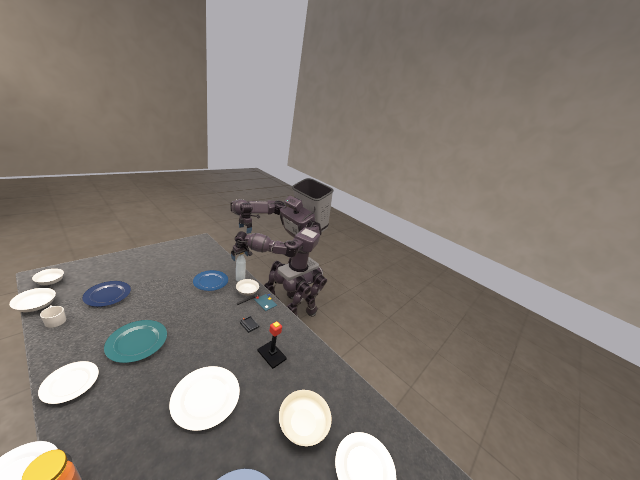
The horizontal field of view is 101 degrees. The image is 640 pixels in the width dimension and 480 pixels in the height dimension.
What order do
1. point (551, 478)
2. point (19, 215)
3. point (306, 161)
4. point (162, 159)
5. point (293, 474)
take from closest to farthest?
point (293, 474), point (551, 478), point (19, 215), point (162, 159), point (306, 161)

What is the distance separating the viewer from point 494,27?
170.57 inches

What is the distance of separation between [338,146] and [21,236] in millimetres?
6066

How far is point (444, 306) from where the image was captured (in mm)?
3537

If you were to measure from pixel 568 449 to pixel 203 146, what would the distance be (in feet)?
24.832

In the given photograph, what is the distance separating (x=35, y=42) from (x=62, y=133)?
4.269 ft

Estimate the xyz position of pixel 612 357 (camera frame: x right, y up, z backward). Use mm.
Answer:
(3578, -1437, -3264)

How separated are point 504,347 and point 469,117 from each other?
393.8 cm

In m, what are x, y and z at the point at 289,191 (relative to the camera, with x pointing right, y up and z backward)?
(-0.732, 1.163, -6.402)

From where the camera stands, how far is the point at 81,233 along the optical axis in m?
3.460

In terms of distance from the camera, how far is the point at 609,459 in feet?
7.063

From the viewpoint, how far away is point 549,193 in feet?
14.185

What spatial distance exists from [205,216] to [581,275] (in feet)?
20.351

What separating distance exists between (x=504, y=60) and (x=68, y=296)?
6.203 metres

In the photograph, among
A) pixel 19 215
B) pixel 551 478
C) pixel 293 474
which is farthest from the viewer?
pixel 19 215

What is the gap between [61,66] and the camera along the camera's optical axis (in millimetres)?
4302

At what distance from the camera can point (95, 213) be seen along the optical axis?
394.3 cm

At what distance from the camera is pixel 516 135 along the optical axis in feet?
14.589

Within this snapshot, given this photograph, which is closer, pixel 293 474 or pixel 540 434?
pixel 293 474

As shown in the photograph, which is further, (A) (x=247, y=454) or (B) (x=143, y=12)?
(B) (x=143, y=12)

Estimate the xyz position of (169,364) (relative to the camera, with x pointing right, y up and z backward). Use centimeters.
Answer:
(-76.8, -63.5, -136.2)

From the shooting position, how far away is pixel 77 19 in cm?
420.1

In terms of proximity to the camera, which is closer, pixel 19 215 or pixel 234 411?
pixel 234 411
